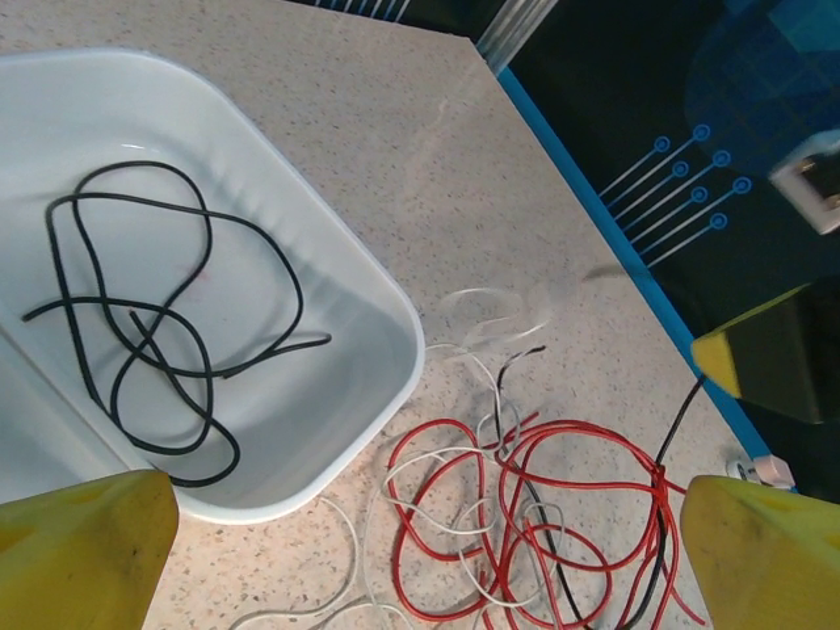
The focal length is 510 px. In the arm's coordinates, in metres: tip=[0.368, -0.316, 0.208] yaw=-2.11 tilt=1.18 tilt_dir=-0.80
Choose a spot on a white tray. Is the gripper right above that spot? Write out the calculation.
White tray: pixel (394, 315)
Going straight down, the gripper lands at: (197, 606)
Gap right in the image ≈ 0.059 m
Gap up in the image ≈ 0.146 m
Image right, in the arm's axes = (cos(yaw), sin(yaw)) = (cos(-2.11), sin(-2.11)) = (-0.513, -0.858)
Image up, in the arm's axes = (-sin(yaw), cos(yaw)) = (0.858, -0.513)
Move = gap right × image right + gap up × image up = 0.059 × (-0.513, -0.858) + 0.146 × (0.858, -0.513) = (0.095, -0.126) m
New position = tip + move = (0.368, -0.316) + (0.095, -0.126) = (0.463, -0.442) m
Distance to move = √(0.095² + (-0.126)²) = 0.158 m
Lined up (within 0.02 m)? 0.158 ≥ 0.02, so no
